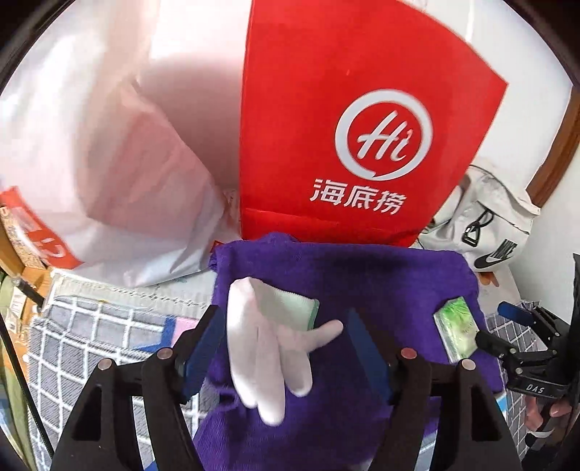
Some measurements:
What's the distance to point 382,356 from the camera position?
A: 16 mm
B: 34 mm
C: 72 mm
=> C
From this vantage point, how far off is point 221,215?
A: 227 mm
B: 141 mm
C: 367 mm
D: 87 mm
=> A
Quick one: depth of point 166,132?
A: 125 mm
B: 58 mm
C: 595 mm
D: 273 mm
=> A
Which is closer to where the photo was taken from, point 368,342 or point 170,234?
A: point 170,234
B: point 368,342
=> B
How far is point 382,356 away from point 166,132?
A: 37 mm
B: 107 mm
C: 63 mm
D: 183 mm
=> D
